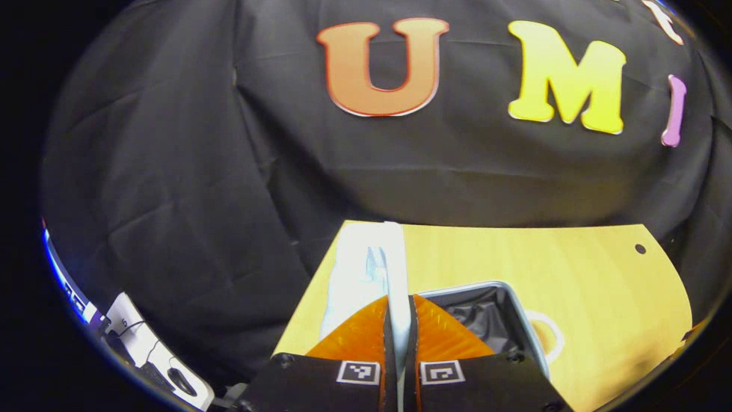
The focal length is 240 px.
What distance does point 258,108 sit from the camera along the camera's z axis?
553mm

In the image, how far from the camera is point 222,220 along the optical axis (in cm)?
59.3

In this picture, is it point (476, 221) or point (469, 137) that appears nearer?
point (469, 137)

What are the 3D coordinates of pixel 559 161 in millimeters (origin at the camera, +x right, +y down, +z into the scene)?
(481, -123, 439)

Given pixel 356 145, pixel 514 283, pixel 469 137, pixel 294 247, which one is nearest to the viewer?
pixel 514 283

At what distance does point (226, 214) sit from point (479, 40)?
32.06 inches

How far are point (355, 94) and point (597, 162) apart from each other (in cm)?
67.4

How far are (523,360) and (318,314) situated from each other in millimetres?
415

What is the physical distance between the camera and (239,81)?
1.642 ft

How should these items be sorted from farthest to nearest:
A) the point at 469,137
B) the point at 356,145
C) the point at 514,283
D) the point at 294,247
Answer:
the point at 294,247 → the point at 356,145 → the point at 469,137 → the point at 514,283

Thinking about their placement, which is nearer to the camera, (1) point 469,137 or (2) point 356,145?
(1) point 469,137

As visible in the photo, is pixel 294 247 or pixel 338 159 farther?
pixel 294 247

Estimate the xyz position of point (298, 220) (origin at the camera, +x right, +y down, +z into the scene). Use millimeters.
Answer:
(-223, 54, 760)

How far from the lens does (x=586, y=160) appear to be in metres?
0.404

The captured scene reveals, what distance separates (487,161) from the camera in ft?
1.663

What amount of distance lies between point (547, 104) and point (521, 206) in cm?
32.1

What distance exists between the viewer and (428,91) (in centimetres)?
46.1

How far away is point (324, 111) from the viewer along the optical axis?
55.2 cm

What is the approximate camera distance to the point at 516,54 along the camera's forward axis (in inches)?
13.35

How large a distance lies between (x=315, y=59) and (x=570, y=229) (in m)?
0.890

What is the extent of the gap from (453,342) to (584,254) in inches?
24.60

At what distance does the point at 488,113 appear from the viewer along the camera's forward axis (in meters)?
0.444

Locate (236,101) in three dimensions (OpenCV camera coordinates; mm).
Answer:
(-372, -314, 524)
